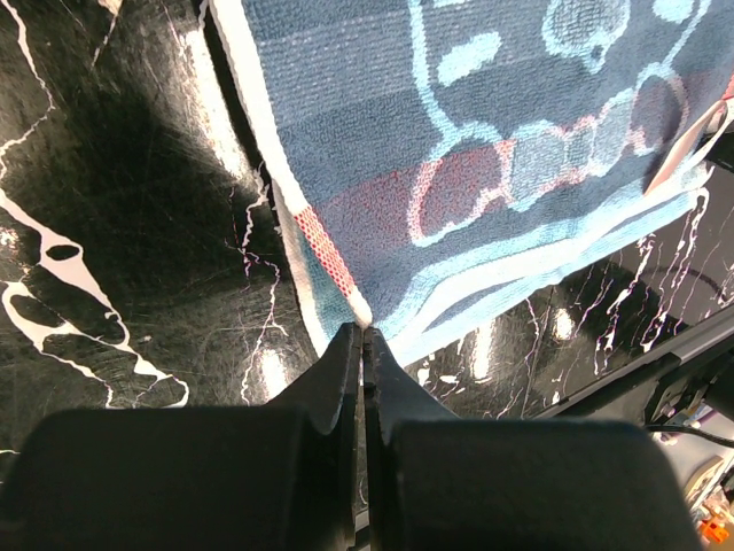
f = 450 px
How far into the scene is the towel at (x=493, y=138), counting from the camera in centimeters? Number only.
16.6
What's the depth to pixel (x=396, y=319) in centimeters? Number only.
18.4
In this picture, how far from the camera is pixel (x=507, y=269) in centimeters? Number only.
20.7
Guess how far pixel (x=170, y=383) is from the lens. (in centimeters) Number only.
15.8
